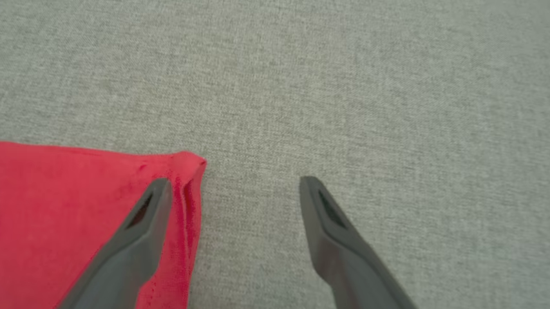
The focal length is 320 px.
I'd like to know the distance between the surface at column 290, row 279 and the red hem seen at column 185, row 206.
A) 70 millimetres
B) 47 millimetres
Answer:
B
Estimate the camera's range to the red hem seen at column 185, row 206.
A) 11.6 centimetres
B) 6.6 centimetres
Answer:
A
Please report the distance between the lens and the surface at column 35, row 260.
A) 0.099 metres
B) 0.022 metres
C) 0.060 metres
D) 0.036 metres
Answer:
A
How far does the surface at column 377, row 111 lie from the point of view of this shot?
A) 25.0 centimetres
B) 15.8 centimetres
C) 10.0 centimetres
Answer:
B
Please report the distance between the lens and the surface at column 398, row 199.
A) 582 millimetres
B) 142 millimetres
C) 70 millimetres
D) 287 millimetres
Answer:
B
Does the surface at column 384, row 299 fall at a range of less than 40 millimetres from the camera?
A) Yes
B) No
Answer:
B
